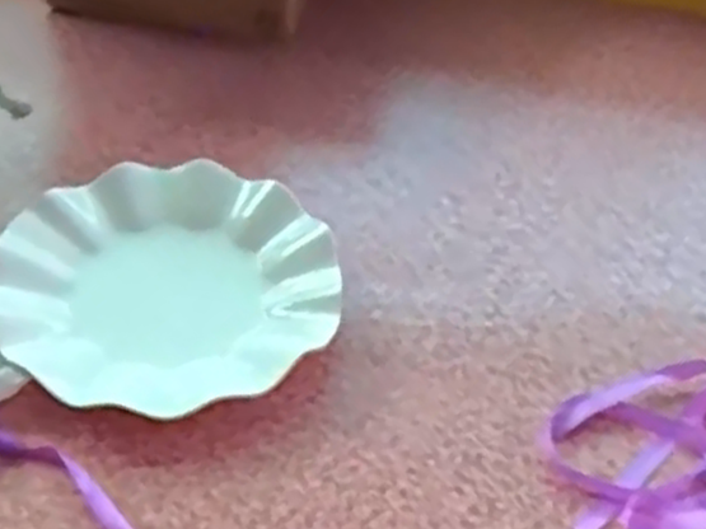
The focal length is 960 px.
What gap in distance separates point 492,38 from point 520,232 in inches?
8.20

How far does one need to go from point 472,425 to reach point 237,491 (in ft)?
0.405

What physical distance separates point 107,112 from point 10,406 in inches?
10.28

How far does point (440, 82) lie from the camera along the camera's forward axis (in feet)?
2.312

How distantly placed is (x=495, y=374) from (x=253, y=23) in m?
0.346

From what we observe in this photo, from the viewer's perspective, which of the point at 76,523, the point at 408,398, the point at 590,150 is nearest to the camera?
the point at 76,523

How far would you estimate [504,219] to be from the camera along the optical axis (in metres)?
0.602

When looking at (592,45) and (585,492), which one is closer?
(585,492)

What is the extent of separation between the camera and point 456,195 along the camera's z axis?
24.19 inches

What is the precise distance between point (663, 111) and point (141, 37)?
0.385 meters

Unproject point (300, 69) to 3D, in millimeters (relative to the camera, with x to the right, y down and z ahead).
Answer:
(-38, -143, 704)

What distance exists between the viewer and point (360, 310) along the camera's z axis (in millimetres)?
532

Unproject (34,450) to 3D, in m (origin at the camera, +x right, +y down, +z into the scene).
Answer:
(-0.151, 0.088, 0.455)

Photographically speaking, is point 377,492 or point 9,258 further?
point 9,258

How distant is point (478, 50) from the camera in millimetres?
728

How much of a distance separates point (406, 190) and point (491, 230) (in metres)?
0.064

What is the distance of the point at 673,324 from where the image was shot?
54.5 centimetres

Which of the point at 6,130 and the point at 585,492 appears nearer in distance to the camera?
the point at 585,492

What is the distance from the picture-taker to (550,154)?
0.649 metres

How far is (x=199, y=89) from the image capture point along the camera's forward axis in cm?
68.8

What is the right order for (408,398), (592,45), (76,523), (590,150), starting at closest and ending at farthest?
(76,523), (408,398), (590,150), (592,45)

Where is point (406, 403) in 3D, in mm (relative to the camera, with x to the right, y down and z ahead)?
(27, 72, 495)

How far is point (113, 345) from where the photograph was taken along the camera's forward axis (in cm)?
49.7
